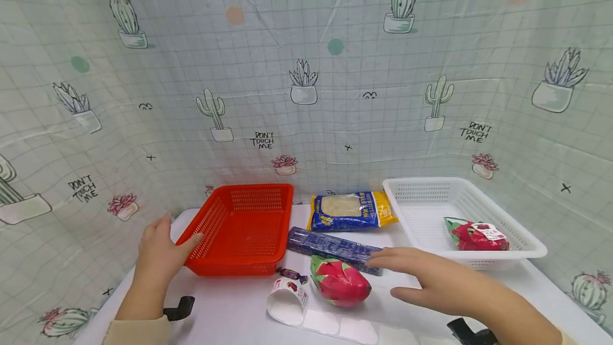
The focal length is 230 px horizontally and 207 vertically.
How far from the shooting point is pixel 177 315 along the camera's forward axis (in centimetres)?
40.9

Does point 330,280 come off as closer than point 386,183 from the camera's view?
Yes

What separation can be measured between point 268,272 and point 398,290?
1.010 feet

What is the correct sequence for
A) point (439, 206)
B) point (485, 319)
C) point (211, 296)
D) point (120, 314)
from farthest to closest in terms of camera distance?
point (439, 206) > point (211, 296) > point (120, 314) > point (485, 319)

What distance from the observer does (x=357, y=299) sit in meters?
0.45

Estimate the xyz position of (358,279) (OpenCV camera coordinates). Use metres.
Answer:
(0.108, 0.231, 0.458)

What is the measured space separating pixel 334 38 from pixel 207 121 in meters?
0.40

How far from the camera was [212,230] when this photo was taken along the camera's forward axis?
689 millimetres

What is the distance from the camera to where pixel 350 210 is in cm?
71.6

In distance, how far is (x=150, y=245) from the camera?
440mm

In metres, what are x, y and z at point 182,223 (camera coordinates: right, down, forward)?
(-0.391, 0.180, 0.756)

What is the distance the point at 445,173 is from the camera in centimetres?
76.1

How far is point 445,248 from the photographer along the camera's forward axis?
0.61m

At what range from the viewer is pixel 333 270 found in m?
0.48

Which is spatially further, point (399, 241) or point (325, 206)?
point (325, 206)

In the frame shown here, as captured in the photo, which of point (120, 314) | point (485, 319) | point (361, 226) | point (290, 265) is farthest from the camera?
point (361, 226)

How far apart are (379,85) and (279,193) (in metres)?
0.46

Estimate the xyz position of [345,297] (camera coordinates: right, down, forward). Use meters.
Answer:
(0.080, 0.265, 0.448)

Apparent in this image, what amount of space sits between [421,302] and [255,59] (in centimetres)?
62.9

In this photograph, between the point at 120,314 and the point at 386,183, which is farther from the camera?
the point at 386,183

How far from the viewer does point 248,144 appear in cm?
69.4

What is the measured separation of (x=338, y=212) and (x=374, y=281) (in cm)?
22.9

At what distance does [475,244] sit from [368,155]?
362 millimetres
